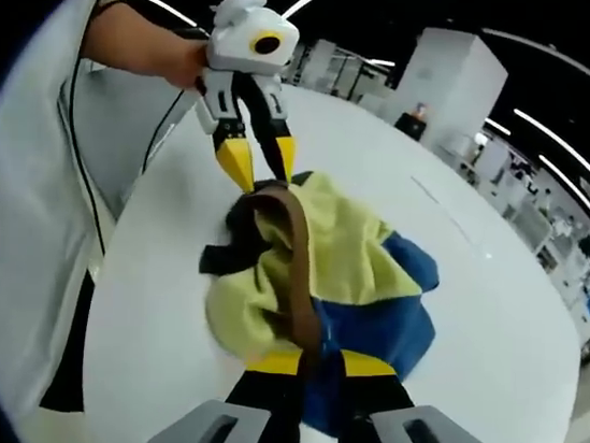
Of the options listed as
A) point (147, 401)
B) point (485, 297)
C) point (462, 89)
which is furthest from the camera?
point (462, 89)

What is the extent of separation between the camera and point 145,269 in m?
0.15

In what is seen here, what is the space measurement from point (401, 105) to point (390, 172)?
2981mm

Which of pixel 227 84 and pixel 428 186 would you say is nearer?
pixel 227 84

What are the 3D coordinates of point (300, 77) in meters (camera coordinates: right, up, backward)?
(0.056, 3.538, -4.796)

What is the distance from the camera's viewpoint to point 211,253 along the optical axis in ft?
0.60

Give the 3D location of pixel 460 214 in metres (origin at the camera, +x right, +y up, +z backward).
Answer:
(0.404, 0.028, -0.455)

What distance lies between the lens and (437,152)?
238.9 cm

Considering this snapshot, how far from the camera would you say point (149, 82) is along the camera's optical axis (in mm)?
623

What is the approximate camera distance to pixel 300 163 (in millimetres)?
381

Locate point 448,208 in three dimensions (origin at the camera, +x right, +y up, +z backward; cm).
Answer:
(36.4, 4.1, -45.6)

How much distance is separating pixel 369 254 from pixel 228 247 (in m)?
0.12

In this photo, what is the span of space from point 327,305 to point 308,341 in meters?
0.03

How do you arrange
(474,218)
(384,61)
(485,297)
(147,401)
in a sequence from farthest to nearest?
(384,61)
(474,218)
(485,297)
(147,401)

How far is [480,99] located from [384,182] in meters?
3.29

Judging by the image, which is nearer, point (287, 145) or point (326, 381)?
point (326, 381)

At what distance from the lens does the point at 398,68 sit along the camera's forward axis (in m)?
2.75

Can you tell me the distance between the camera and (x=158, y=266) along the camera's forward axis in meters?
0.16

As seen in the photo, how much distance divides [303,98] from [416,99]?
2331mm

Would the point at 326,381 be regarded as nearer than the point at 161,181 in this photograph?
Yes

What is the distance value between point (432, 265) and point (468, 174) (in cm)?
273.3

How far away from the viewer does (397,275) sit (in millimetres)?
131

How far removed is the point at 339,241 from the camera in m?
0.16
